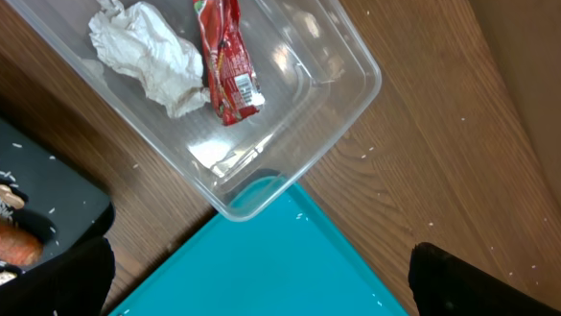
the red wrapper at pixel (237, 99) lateral side vs the fingertips:
left
the red wrapper at pixel (237, 99) ahead of fingertips along the gripper's axis (meters):
0.233
